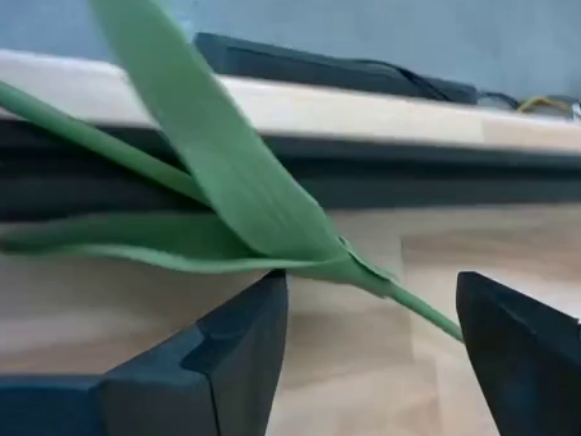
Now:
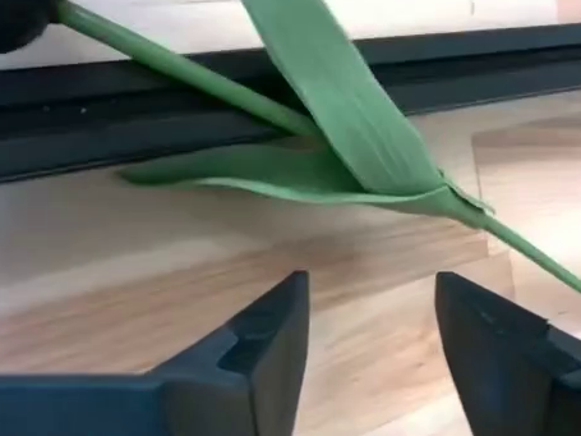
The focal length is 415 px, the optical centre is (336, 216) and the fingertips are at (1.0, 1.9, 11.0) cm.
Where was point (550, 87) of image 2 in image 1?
[470, 199]
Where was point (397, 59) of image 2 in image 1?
[313, 155]
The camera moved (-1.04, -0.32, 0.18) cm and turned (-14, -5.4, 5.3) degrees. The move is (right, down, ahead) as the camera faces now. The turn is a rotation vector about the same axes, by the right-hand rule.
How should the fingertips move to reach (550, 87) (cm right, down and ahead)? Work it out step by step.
In image 1: (470, 199)
Lens distortion: small, but there's too little parallax to triangulate reliably
Depth: about 13.4 cm
Right of the camera = (x - centre x) * depth / focal length = (550 - 336) * 13.4 / 415 = 6.9 cm
Down from the camera = (y - centre y) * depth / focal length = (87 - 216) * 13.4 / 415 = -4.2 cm
From the fingertips = (right, down, depth) - fingertips = (6.9, -4.2, 13.4) - (1.0, 1.9, 11.0) = (5.9, -6.1, 2.4) cm
Between the fingers? no
